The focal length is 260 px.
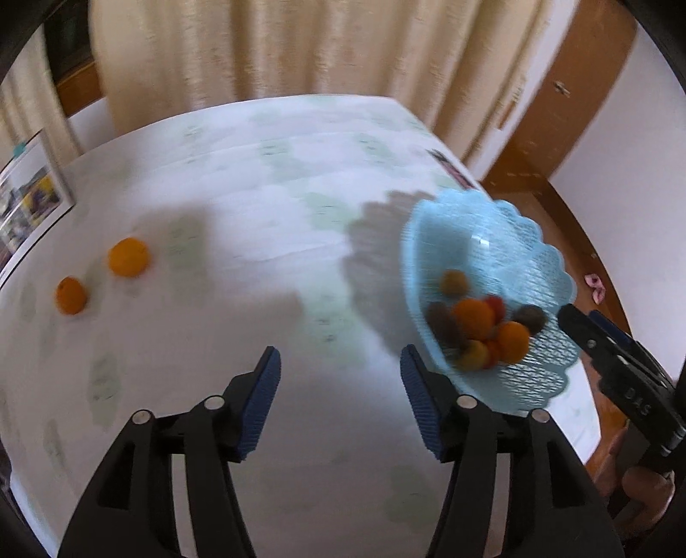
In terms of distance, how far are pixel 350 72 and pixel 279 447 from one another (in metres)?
0.82

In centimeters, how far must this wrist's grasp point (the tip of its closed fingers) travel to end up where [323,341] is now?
7.3

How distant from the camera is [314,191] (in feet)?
0.90

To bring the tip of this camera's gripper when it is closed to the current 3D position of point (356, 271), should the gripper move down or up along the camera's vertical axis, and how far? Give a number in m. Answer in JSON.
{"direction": "up", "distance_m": 0.045}

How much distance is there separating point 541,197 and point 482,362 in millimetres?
2393

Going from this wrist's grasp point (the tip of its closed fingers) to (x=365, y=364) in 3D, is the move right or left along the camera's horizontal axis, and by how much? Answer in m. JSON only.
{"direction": "right", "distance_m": 0.020}

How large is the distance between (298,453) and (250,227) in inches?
7.95

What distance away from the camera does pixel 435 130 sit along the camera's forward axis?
772 millimetres

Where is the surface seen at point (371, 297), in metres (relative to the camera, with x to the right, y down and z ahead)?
(0.026, 0.012, 0.224)

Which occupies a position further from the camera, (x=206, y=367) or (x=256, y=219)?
(x=256, y=219)

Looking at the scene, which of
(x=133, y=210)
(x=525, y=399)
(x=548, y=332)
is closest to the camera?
(x=525, y=399)

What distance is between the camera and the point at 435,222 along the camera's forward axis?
23.3 cm

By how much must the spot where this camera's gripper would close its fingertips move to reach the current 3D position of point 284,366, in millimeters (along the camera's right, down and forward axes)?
(-42, 28, 57)

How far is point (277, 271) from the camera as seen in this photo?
0.732ft

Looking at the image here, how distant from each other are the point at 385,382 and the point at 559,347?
0.18 meters

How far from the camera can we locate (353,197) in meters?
0.28

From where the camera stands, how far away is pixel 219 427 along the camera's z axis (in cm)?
6.3

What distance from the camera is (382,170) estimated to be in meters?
0.31

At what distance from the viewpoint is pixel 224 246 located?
0.23m

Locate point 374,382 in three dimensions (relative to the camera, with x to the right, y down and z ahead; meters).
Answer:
(0.026, 0.077, 0.191)

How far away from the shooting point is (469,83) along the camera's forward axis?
567mm

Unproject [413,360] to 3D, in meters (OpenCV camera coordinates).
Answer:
(0.029, 0.031, 0.099)

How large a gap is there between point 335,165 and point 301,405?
265mm

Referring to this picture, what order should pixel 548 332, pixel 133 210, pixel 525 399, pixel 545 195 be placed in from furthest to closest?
pixel 545 195 > pixel 133 210 > pixel 548 332 > pixel 525 399

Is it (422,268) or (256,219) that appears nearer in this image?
(422,268)

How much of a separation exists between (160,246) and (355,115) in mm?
349

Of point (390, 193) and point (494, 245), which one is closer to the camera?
point (494, 245)
